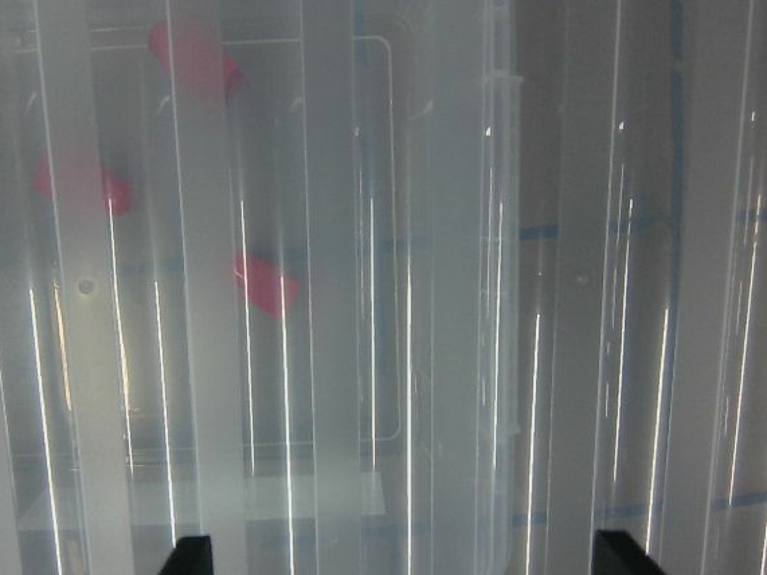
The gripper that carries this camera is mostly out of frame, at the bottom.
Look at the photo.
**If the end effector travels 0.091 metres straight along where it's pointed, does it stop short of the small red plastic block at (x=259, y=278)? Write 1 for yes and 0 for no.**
1

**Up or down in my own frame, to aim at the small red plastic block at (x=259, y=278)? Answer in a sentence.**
As shown by the wrist cam, the gripper reaches the small red plastic block at (x=259, y=278) in aim by moving up.

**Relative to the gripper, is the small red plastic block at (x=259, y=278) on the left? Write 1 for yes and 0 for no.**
1

